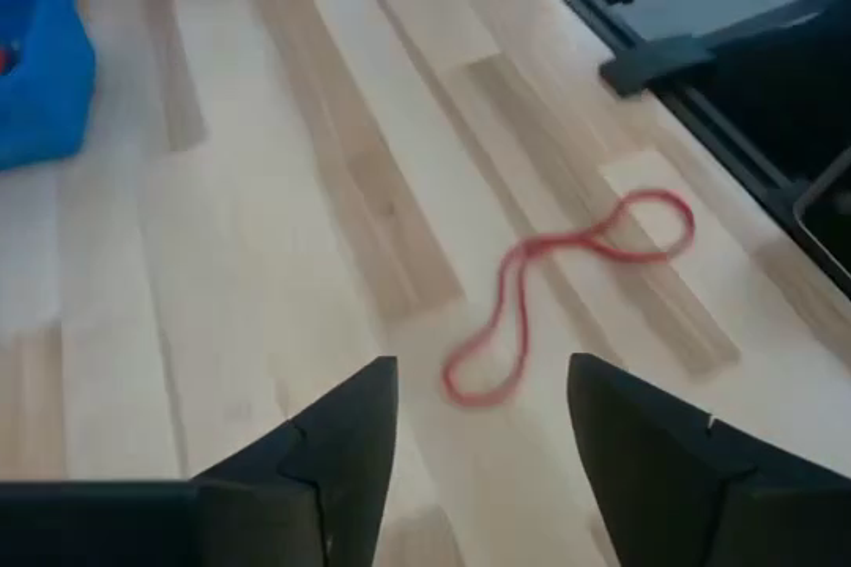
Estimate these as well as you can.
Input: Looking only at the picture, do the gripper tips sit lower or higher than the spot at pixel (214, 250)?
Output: lower
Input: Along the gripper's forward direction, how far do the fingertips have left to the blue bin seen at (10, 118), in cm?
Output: around 17.5 cm
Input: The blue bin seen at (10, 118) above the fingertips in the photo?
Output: yes
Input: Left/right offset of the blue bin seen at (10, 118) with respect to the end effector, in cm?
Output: left: 23.2 cm
